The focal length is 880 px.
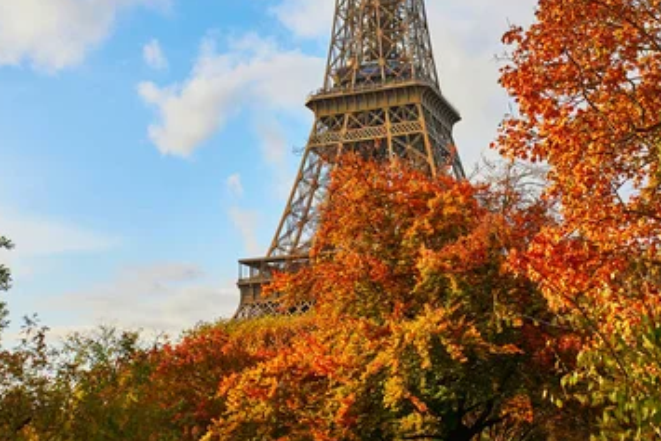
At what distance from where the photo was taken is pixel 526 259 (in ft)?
41.3

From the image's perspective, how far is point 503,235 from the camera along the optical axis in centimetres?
1908

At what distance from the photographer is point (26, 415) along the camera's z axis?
22.6 feet

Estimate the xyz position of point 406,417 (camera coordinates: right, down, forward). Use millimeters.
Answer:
(1721, 4447, 19595)

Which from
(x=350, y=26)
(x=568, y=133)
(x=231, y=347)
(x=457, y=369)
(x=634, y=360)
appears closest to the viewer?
(x=634, y=360)

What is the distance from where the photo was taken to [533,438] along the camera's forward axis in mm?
28436

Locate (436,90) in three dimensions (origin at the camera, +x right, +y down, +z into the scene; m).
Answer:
(6.76, -8.25, 55.90)

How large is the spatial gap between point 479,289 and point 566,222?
747 centimetres

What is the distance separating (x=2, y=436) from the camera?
6739 millimetres

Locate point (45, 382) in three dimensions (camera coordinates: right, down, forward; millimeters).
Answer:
(-2251, 1290, 7131)

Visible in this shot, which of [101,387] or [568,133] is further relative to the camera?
[568,133]

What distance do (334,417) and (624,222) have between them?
1040cm

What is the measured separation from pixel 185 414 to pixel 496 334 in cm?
1112

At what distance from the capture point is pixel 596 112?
11.6 metres

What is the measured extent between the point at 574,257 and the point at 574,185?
954 millimetres

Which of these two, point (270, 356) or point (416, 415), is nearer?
point (416, 415)

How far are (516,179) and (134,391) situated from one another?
14.7 meters

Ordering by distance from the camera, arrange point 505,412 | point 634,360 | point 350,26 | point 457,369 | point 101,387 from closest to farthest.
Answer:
point 634,360 < point 101,387 < point 457,369 < point 505,412 < point 350,26

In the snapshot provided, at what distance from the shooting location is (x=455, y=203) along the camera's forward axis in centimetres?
2006

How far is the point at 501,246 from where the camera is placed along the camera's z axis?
763 inches

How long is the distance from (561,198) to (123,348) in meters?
6.16

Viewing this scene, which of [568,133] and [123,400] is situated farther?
[568,133]

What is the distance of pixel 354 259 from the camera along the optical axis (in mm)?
20388
